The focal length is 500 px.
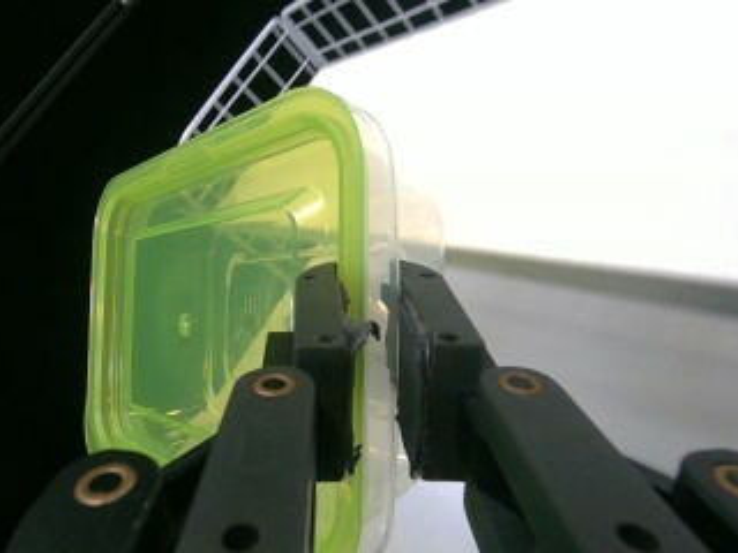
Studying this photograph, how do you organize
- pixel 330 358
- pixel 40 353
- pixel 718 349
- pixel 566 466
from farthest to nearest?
pixel 40 353 → pixel 718 349 → pixel 330 358 → pixel 566 466

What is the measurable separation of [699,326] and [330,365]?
29.0 cm

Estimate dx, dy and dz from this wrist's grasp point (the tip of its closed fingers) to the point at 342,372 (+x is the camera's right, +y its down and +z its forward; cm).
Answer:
(-0.2, 0.8, -3.6)

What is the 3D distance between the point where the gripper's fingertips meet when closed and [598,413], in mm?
243

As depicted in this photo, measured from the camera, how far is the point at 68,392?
1090mm

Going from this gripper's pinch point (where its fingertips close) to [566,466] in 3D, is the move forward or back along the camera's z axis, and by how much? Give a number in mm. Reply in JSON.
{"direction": "back", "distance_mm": 57}

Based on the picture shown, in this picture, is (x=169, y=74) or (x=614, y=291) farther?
(x=169, y=74)

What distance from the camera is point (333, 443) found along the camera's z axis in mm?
78

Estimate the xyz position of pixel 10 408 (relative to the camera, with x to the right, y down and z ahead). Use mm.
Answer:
(-789, 293, 1026)

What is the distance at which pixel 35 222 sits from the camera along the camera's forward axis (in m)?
0.991

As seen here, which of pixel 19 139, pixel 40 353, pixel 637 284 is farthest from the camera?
pixel 40 353

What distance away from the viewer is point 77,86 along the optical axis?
99.3cm

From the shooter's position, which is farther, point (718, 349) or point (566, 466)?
point (718, 349)

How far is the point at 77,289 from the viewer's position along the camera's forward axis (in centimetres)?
106.3

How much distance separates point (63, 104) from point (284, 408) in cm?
117.2

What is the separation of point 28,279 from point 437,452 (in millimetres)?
1182

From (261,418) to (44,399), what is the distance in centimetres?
126.0

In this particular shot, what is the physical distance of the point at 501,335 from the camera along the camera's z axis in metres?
0.375

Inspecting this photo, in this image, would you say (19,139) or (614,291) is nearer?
(614,291)

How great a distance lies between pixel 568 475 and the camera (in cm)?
5.5

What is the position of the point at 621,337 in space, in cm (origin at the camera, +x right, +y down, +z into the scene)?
(15.2, 3.7, 32.0)

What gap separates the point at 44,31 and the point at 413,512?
1.134 m

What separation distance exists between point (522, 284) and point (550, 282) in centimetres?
2.1

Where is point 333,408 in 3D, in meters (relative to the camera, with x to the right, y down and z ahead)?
(-0.006, 0.021, 0.077)

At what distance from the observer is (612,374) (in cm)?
31.0

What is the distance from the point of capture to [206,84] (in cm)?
115.2

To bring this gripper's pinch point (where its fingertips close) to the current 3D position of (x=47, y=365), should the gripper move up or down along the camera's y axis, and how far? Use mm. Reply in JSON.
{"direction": "down", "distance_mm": 193}
